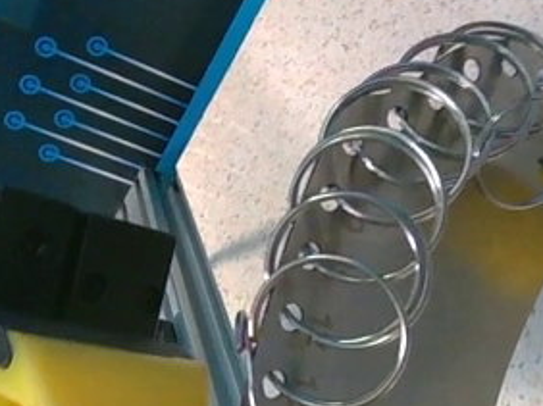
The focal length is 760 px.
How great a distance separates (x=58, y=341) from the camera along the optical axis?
11.2cm

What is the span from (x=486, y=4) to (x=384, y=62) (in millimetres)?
70

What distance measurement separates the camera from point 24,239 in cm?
16.6

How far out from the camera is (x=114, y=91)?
26.25 inches

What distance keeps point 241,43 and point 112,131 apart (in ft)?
0.492

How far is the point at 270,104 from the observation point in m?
0.515

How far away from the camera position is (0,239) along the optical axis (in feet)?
0.537

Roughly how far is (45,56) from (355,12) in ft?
0.981

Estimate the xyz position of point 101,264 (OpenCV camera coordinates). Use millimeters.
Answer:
(-39, 14, 171)

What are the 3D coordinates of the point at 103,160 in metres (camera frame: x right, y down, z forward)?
(-0.157, -0.039, 0.696)

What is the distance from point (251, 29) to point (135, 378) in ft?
1.649

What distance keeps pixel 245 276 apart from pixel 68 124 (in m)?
0.288

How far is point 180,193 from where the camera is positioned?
2.029 feet

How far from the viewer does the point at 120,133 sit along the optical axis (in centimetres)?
68.8

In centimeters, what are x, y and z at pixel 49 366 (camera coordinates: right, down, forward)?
(-3.2, 2.4, 10.7)

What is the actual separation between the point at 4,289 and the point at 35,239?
0.51 inches

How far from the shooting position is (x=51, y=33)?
2.056ft

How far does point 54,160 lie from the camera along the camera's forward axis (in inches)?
26.89
